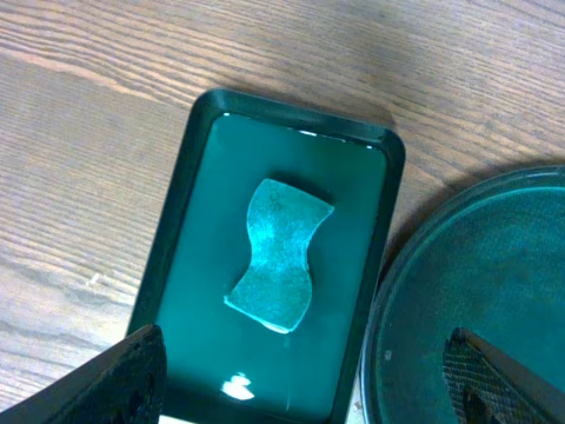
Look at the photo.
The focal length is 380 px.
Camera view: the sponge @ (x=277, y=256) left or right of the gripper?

Left!

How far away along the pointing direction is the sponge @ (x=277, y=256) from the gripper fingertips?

Something like 20.3 cm.

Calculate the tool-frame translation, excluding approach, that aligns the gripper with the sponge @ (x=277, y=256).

It's 2.3 cm to the left and 10.3 cm down in the gripper's frame.

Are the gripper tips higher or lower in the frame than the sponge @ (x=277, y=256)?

The gripper tips are lower in the frame.

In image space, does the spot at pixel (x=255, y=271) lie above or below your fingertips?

The spot at pixel (x=255, y=271) appears above the fingertips in the picture.

